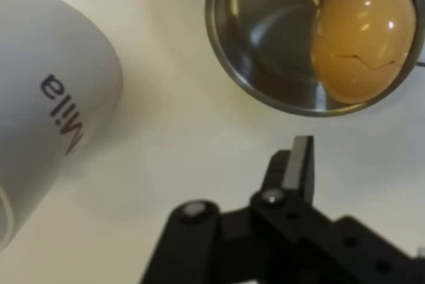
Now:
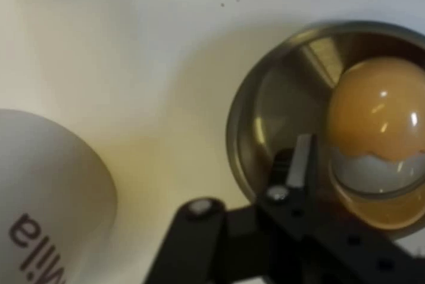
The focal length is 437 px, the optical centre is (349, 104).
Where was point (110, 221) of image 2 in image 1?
[114, 97]
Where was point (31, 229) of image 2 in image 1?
[56, 86]
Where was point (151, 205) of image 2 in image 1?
[149, 86]
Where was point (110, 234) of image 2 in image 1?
[114, 109]
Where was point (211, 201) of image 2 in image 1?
on the gripper
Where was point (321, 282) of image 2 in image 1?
on the gripper
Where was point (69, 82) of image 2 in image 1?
out of view
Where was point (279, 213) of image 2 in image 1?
on the gripper
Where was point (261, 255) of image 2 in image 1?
on the gripper
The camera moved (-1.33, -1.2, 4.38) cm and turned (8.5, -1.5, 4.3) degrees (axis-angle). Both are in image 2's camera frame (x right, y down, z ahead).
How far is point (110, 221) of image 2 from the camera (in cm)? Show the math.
In image 1: (114, 97)
Lens distortion: small
Without the rotation = (114, 97) rotated by (-8.5, 1.5, -4.3) degrees = (129, 179)
Shift in y = 179 - 221 = -42 px
Pixels from centre = 179 - 104 = 75 px
Depth = (focal length * move down - pixels from centre * move ahead) / shift = (437 * (-1.2) - 75 * 4.38) / (-42) = (-524.4 - 328.5) / (-42) = -852.9 / (-42) = 20.3 cm
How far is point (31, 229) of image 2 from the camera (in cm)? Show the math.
In image 1: (56, 86)
Lens distortion: small
Without the rotation = (56, 86) rotated by (-8.5, 1.5, -4.3) degrees = (72, 172)
Shift in y = 172 - 229 = -57 px
Pixels from centre = 172 - 104 = 68 px
Depth = (focal length * move down - pixels from centre * move ahead) / shift = (437 * (-1.2) - 68 * 4.38) / (-57) = (-524.4 - 297.84) / (-57) = -822.24 / (-57) = 14.4 cm
